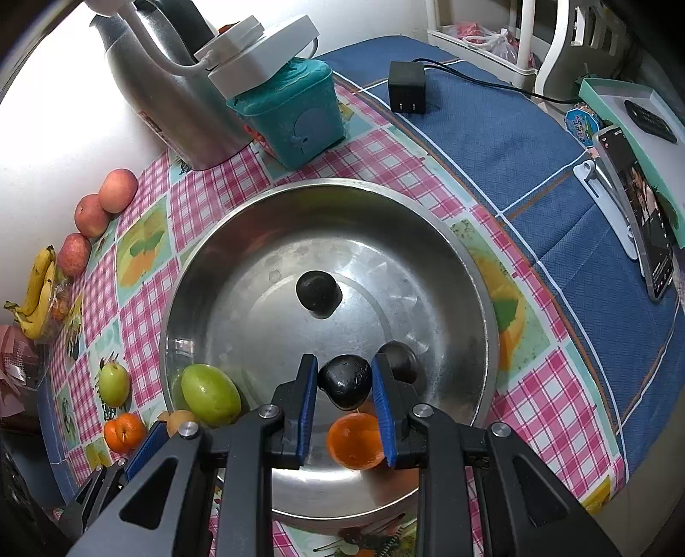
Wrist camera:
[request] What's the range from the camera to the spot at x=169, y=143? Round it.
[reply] about 22 cm
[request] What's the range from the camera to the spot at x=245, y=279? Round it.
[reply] about 21 cm
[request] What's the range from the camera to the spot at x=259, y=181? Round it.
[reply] about 24 cm
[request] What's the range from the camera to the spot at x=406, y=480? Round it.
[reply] about 12 cm
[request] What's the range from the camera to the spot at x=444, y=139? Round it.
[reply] about 20 cm
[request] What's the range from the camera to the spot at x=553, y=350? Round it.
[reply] about 14 cm
